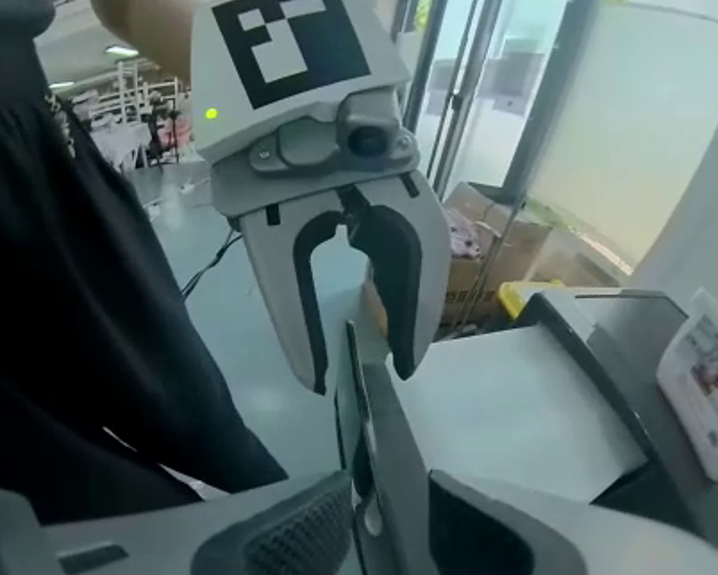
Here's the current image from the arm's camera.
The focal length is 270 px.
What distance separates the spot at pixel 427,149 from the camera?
7.6 feet

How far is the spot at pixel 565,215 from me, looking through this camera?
4.0 feet

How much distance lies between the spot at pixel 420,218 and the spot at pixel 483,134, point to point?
6.8 feet

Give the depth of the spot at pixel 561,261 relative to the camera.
4.4 feet

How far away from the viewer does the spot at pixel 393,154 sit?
0.4 feet

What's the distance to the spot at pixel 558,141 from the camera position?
3.9 feet

